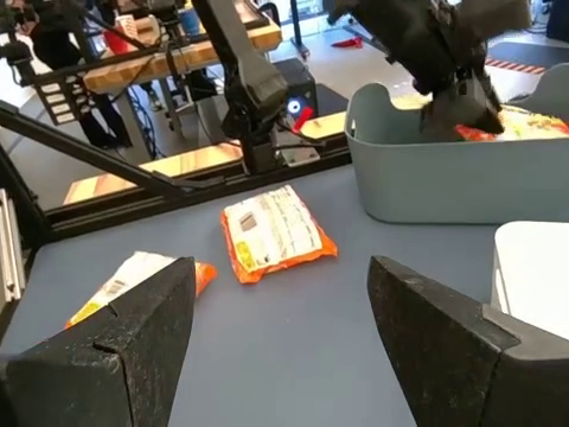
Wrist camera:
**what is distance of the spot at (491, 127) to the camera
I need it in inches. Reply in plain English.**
Around 15.9 in.

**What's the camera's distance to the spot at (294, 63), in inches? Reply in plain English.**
Looks like 85.8 in.

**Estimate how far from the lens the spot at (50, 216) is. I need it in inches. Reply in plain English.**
It's 22.8 in away.

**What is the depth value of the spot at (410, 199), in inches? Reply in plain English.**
Looks like 17.0 in.

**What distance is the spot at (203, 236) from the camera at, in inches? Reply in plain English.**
20.2 in or so.

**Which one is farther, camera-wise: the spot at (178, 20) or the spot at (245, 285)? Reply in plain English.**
The spot at (178, 20), by depth.

